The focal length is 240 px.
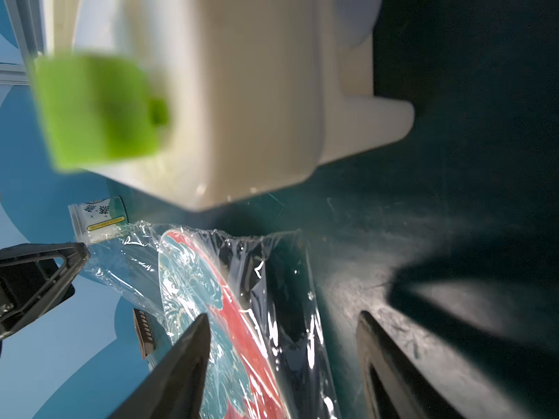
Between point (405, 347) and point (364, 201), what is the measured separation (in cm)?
5.8

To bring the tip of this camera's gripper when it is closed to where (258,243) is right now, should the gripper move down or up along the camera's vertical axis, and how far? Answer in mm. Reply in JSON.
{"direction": "up", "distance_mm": 29}

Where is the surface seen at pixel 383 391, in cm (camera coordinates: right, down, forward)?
(3.5, 5.8, 8.3)

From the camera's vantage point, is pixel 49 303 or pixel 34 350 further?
pixel 34 350

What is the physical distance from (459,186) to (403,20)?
0.052 meters

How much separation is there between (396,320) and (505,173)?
0.063 metres

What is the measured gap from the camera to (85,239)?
0.449 m

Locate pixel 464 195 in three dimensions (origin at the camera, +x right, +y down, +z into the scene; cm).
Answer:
(5.7, -0.4, 7.3)

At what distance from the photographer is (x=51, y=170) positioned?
0.587m

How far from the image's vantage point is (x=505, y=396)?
0.255ft

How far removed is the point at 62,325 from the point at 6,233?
10.27 inches

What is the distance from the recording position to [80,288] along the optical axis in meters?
0.643

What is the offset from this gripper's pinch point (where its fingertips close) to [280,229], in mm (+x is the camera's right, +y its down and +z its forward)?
(1, -37, 43)

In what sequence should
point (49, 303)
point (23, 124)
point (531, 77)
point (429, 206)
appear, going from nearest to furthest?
point (531, 77) < point (429, 206) < point (49, 303) < point (23, 124)

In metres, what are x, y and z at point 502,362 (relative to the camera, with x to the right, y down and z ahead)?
(0.070, 0.045, 0.076)

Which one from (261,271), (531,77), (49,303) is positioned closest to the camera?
(531,77)

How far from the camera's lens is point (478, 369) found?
81 mm

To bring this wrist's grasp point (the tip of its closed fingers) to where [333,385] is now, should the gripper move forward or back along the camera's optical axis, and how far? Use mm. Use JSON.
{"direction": "forward", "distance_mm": 38}

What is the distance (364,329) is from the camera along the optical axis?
3.57 inches

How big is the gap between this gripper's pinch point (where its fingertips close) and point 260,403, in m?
0.088

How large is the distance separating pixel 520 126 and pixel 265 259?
114 millimetres

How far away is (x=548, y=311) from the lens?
0.066 meters

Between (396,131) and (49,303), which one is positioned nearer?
(396,131)

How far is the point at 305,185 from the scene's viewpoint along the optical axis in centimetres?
11.9

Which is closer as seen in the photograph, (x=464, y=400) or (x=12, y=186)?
(x=464, y=400)

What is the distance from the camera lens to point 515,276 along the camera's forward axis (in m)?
0.069

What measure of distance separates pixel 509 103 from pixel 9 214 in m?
0.865
